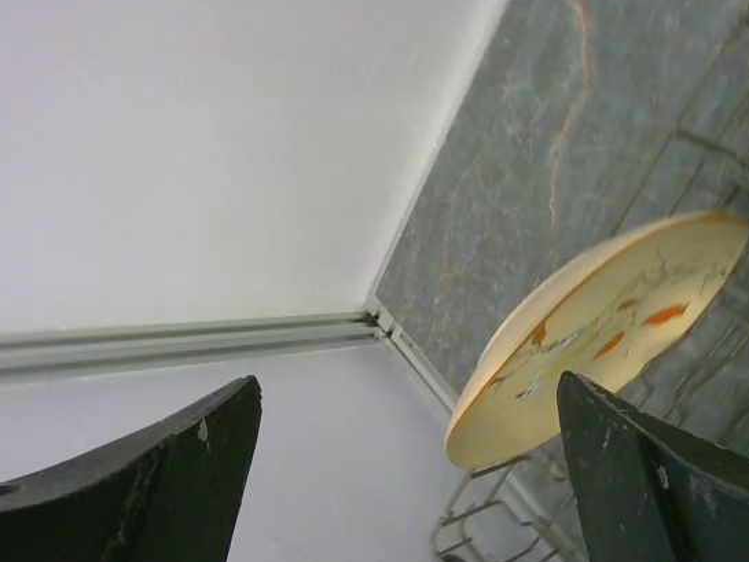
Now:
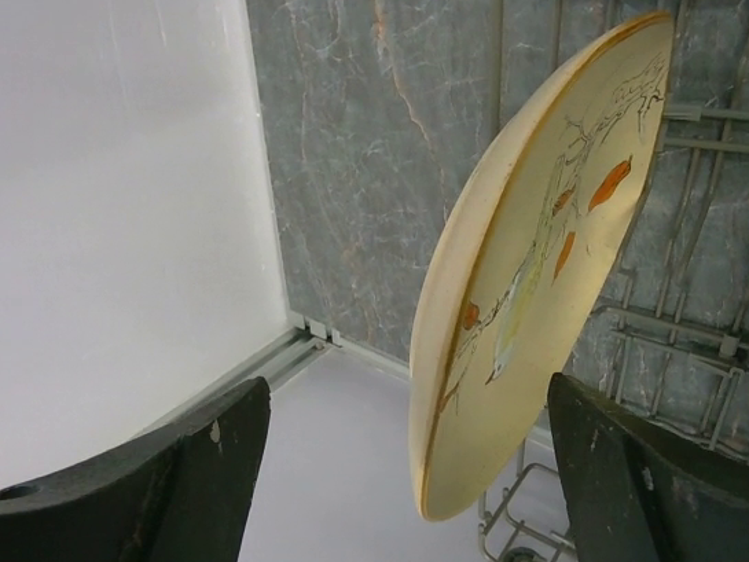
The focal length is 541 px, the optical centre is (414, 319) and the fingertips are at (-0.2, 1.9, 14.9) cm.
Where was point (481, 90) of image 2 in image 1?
[608, 210]
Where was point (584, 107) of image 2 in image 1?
[672, 251]
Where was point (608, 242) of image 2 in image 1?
[642, 356]
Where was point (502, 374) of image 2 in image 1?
[528, 398]
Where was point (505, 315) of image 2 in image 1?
[553, 356]
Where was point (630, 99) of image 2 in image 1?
[704, 264]
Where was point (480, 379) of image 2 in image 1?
[516, 389]
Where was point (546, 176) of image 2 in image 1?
[626, 279]
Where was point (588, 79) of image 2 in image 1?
[682, 232]
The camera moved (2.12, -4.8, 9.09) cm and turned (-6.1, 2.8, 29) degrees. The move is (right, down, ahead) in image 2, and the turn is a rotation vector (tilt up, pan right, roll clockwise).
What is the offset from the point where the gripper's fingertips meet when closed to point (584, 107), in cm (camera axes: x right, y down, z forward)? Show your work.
In image 1: (672, 251)
Lens distortion: small
With the camera's turn undone = (672, 251) rotated by (6.1, -2.8, -29) degrees = (569, 83)
Shift in y = 83 - 107 = -24 px
Pixels from centre = 83 - 319 = -236 px
Depth = (focal length * move down - pixels from centre * move ahead) / shift = (541 * (-4.8) - (-236) * 9.09) / (-24) = (-2596.8 - (-2145.24)) / (-24) = -451.56 / (-24) = 18.8 cm
Right of the camera = (x - centre x) * depth / focal length = (584 - 414) * 18.8 / 541 = 5.9 cm
Down from the camera = (y - centre y) * depth / focal length = (107 - 319) * 18.8 / 541 = -7.4 cm
Offset = (right, down, depth) - fingertips = (5.9, -7.4, 18.8) - (-0.2, 1.9, 14.9) = (6.1, -9.3, 3.9) cm
Between the fingers? no
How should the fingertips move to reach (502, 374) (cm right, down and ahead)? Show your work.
In image 1: (528, 398)
Lens distortion: small
With the camera's turn undone = (528, 398) rotated by (6.1, -2.8, -29) degrees = (511, 284)
Shift in y = 284 - 374 = -90 px
Pixels from centre = 284 - 319 = -35 px
Depth = (focal length * move down - pixels from centre * move ahead) / shift = (541 * (-4.8) - (-35) * 9.09) / (-90) = (-2596.8 - (-318.15)) / (-90) = -2278.65 / (-90) = 25.3 cm
Right of the camera = (x - centre x) * depth / focal length = (502 - 414) * 25.3 / 541 = 4.1 cm
Down from the camera = (y - centre y) * depth / focal length = (374 - 319) * 25.3 / 541 = 2.6 cm
Offset = (right, down, depth) - fingertips = (4.1, 2.6, 25.3) - (-0.2, 1.9, 14.9) = (4.3, 0.7, 10.4) cm
Between the fingers? no
